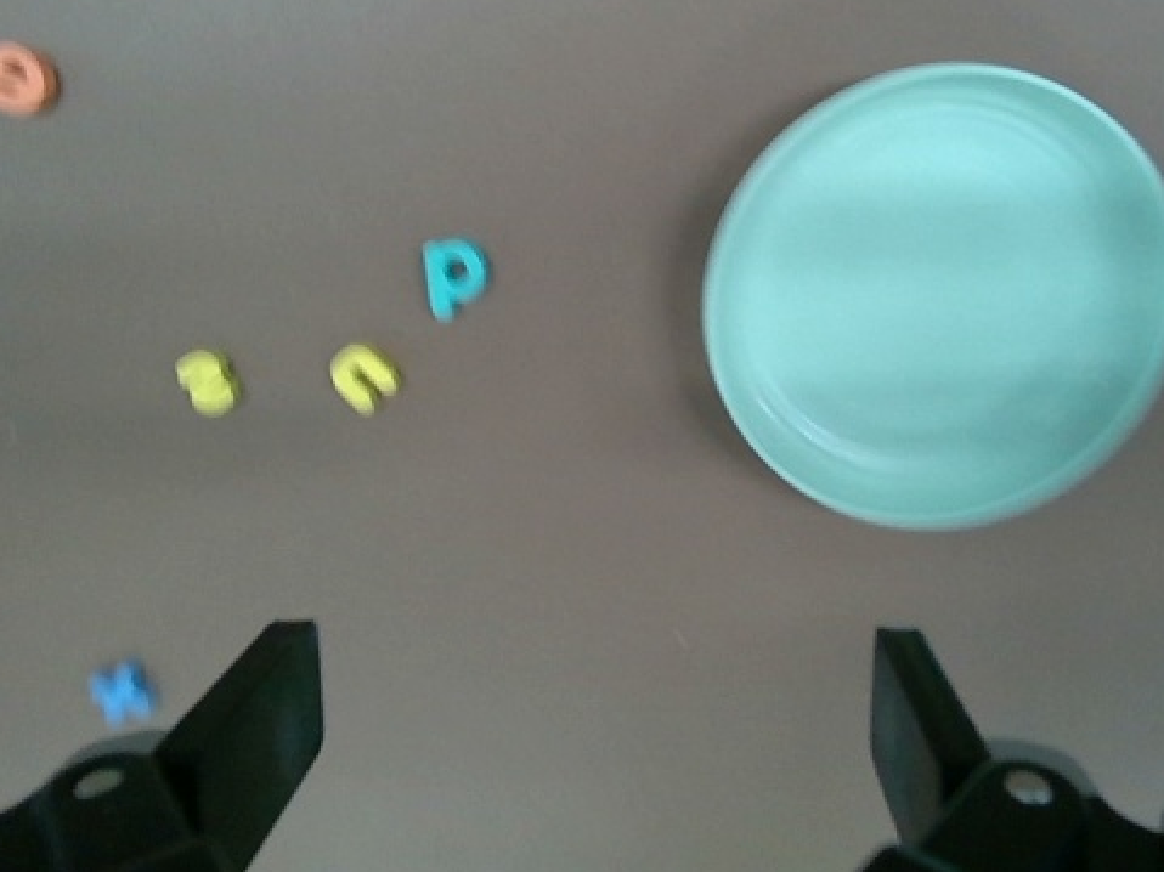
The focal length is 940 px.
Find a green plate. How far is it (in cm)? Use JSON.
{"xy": [944, 278], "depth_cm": 40.5}
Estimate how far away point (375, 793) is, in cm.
48.5
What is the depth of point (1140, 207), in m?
0.383
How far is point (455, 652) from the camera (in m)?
0.462
